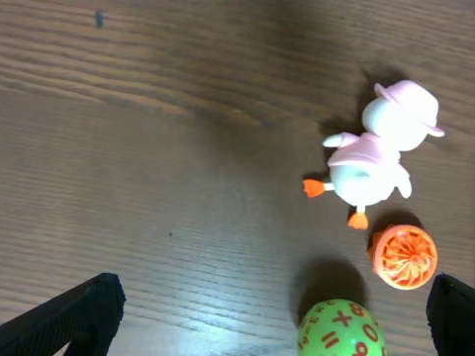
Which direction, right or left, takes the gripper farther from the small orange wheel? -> left
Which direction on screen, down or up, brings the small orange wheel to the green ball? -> down
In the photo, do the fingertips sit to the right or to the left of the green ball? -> left
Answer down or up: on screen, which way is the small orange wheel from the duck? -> down
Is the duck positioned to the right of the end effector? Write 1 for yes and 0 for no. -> 1
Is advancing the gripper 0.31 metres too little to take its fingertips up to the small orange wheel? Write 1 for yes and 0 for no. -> 0
